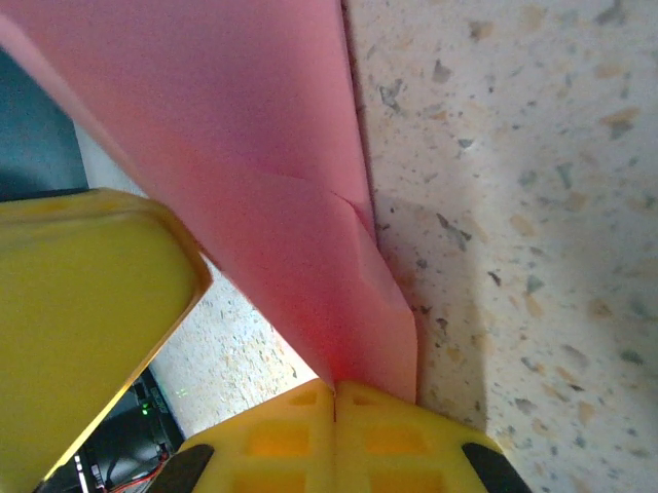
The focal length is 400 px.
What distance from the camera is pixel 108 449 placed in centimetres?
36.4

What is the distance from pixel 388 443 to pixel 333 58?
0.07 m

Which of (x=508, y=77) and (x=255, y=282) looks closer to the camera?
(x=508, y=77)

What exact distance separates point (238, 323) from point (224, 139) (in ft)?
0.33

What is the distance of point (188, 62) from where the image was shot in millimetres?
63

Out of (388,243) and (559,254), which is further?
(388,243)

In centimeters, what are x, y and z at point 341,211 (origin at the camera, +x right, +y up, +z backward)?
(0.2, 0.7, -7.2)

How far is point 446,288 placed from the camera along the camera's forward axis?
6.4 centimetres

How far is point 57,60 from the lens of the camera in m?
0.06

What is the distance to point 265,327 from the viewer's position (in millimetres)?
132

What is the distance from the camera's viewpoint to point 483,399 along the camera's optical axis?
0.209ft

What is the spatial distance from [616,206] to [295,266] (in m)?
0.05

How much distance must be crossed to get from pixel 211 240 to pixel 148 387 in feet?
1.35

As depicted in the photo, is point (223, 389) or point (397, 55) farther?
point (223, 389)

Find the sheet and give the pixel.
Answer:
(277, 186)

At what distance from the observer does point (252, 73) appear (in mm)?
67

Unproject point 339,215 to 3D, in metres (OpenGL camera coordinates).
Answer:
(0.002, 0.006, -0.072)

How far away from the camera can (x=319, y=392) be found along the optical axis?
82 mm
